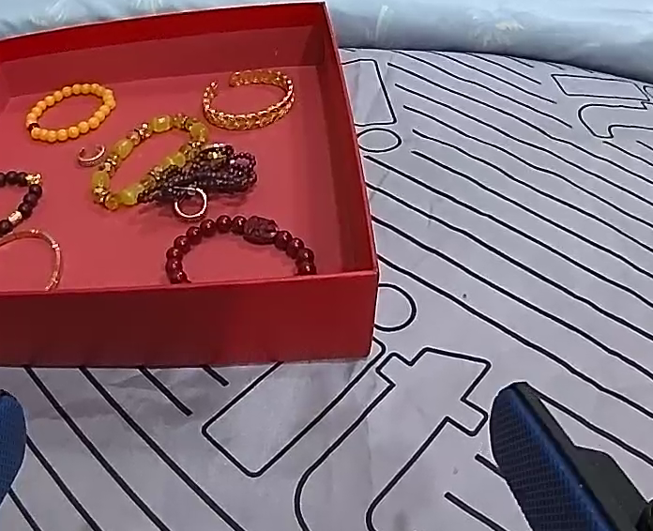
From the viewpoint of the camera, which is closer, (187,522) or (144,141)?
(187,522)

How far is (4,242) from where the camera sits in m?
0.271

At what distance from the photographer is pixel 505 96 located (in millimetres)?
360

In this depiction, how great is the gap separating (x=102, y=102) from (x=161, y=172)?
0.108m

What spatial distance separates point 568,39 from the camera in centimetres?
38.7

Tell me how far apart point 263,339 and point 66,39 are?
0.903 feet

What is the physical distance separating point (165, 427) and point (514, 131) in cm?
25.7

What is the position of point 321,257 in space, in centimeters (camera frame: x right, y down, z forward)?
(-0.2, -0.4, 26.5)

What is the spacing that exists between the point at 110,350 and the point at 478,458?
5.69 inches

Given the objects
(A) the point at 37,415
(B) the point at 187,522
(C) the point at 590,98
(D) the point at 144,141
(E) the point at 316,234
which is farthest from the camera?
(C) the point at 590,98

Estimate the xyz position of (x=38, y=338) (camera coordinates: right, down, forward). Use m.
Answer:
(-0.111, 0.030, 0.205)

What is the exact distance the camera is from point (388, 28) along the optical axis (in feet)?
1.293

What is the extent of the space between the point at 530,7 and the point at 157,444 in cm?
38.9

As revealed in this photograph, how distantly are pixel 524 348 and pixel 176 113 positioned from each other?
24.9cm

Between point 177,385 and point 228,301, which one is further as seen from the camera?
point 177,385

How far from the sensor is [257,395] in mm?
217

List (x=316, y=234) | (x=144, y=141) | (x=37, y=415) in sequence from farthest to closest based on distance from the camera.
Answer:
1. (x=144, y=141)
2. (x=316, y=234)
3. (x=37, y=415)

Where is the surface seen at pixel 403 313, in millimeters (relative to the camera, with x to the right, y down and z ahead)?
(33, 20, 244)

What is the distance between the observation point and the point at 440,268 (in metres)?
0.261

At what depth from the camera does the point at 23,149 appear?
329 mm

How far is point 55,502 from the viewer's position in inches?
7.28

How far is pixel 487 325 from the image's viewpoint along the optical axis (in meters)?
0.239

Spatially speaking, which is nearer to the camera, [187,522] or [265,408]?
[187,522]
